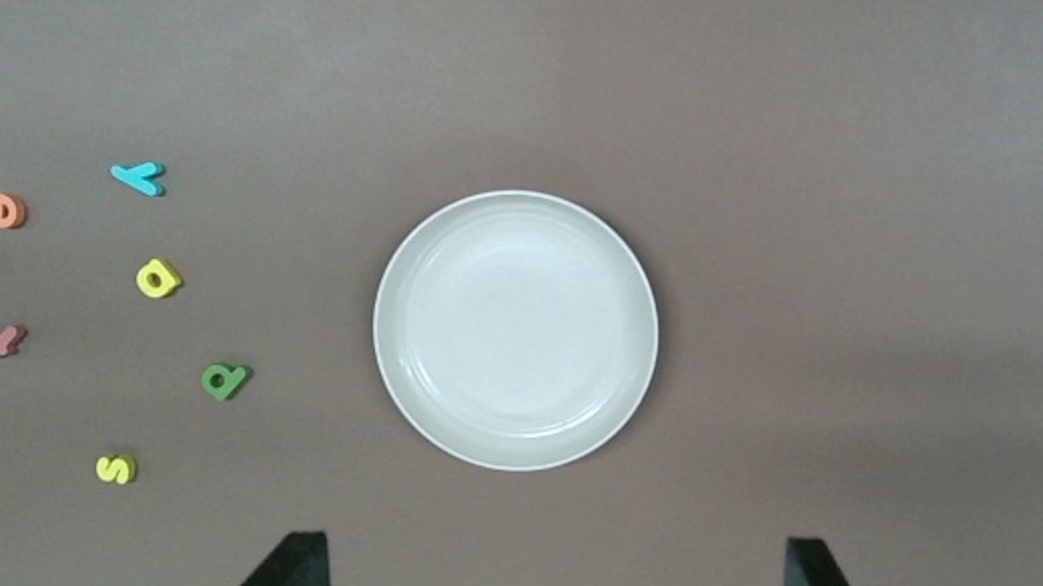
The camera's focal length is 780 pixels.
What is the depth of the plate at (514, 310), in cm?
55.0
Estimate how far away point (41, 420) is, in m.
0.586
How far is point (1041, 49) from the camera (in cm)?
52.6
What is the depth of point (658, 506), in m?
0.580
